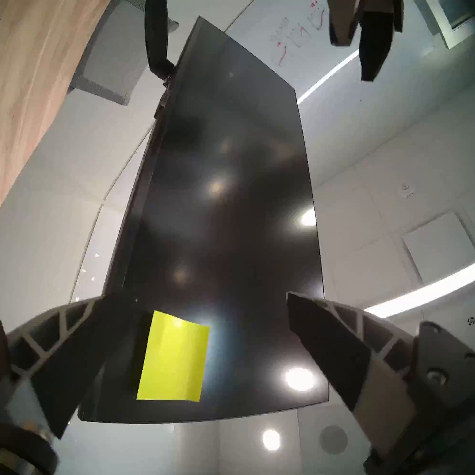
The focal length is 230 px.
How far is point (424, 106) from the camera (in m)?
1.75
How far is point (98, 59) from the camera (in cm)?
85.6
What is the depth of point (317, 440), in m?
1.55
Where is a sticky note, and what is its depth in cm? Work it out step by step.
Pixel: (173, 357)
Endpoints: (167, 400), (183, 319)
Size in pixels = √((183 - 167)² + (400 - 319)²) = 83 px
Physical size ≈ 7.6 cm
Depth = focal length × physical size / size in pixels = 230 × 7.6 / 83 = 21.1 cm
